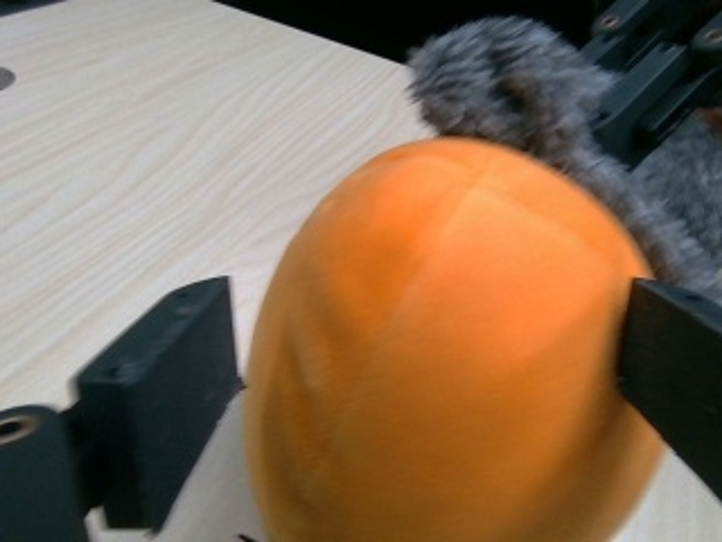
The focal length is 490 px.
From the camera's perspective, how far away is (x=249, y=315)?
24.0cm

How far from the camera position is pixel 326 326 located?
4.05 inches

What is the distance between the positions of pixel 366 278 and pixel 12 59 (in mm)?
424

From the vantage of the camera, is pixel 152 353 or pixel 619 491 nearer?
pixel 152 353

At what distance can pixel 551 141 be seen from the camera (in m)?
0.12

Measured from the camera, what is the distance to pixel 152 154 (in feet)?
1.05

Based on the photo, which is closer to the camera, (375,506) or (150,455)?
(150,455)

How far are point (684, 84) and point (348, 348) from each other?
0.12 metres

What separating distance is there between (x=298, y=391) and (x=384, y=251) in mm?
36

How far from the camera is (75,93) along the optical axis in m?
0.36

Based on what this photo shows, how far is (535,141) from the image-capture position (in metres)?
0.12

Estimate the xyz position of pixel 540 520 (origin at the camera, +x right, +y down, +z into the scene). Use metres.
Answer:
(0.037, 0.052, 0.099)

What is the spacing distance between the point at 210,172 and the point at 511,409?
0.27 metres

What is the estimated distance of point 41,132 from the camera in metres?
0.32

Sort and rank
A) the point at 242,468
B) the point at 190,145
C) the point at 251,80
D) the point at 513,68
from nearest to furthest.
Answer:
the point at 513,68
the point at 242,468
the point at 190,145
the point at 251,80

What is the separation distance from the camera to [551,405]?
0.10 metres

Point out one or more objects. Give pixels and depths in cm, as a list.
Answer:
- grey furry cloth (513, 68): 11.7 cm
- orange plush ball (445, 339): 9.3 cm

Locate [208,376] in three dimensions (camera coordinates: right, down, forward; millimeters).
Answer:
(-26, 18, 85)
